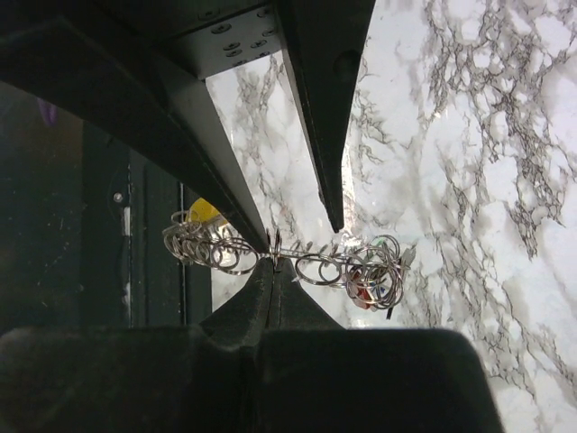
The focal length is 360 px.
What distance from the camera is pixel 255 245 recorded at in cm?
15.0

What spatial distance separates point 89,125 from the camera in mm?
462

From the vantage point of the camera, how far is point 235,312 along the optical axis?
88 mm

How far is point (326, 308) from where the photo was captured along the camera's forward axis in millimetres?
412

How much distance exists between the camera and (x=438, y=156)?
1.418 ft

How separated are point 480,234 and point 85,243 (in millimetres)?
480

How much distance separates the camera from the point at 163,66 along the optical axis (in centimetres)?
9.7

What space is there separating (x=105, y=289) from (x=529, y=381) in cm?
50.1

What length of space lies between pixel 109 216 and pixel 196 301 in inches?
6.11

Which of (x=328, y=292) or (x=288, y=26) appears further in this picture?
(x=328, y=292)

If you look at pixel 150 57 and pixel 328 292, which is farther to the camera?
pixel 328 292

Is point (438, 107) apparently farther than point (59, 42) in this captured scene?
Yes

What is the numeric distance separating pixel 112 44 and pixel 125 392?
2.62 inches

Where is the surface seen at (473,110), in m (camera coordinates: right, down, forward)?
(0.229, -0.135, 0.439)

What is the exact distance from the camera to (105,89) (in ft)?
0.25

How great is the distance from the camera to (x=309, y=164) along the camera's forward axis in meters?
0.44

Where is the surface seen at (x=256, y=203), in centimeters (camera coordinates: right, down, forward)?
(-4.2, -1.8, 43.6)

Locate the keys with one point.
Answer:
(368, 281)
